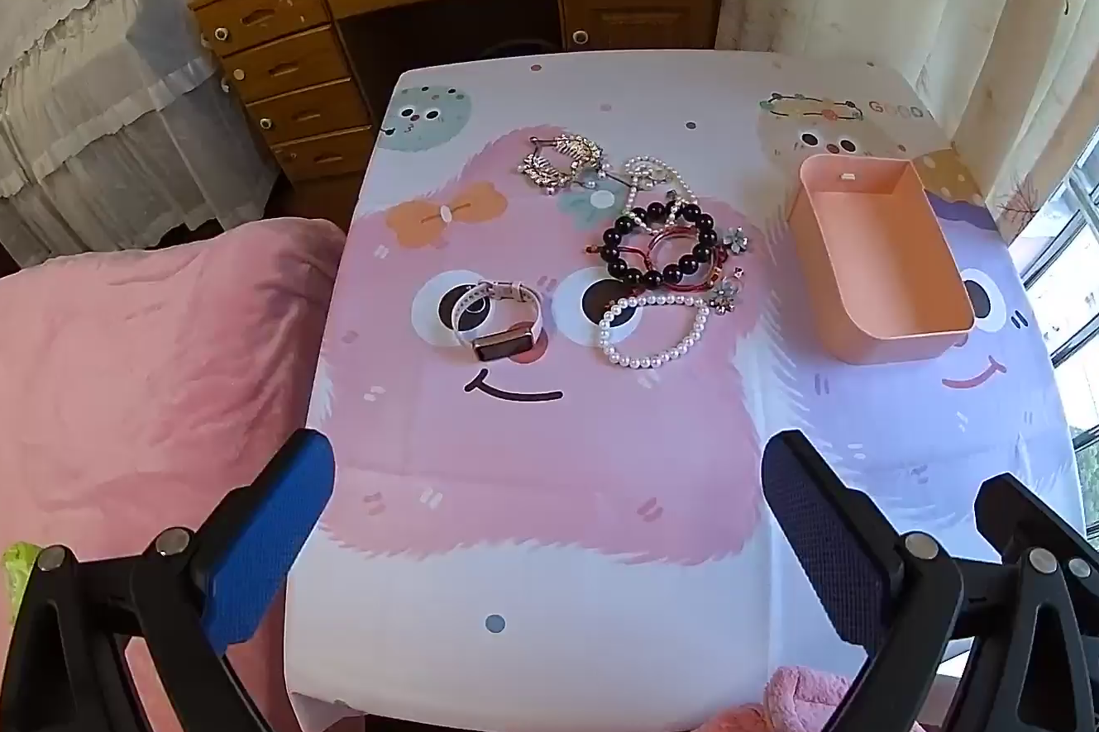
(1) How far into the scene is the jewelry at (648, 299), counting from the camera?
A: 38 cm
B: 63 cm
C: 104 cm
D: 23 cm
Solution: A
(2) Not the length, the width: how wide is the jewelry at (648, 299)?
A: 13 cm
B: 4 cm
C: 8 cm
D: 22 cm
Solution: C
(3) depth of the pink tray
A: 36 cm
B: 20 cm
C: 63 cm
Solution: A
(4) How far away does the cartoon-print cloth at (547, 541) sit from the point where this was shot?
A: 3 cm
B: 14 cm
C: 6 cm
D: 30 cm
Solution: D
